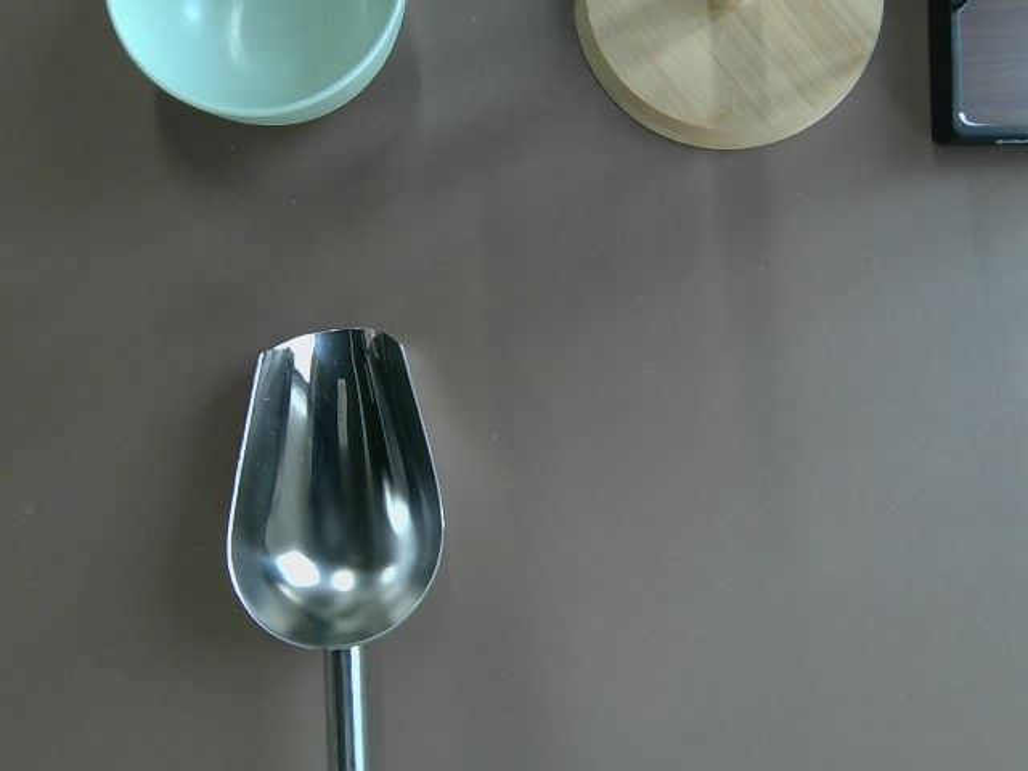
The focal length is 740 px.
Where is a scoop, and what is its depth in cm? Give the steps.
Pixel: (338, 509)
Opposite edges: (229, 532), (437, 562)
Apparent span = sqrt((437 - 229)^2 + (562 - 532)^2) = 210 px
Real span: about 9.5 cm
Distance from the camera = focal length * real span / apparent span = 740 * 9.5 / 210 = 33.5 cm
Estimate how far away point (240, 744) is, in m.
0.37
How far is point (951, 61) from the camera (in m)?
0.35
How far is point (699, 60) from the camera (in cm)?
35.1
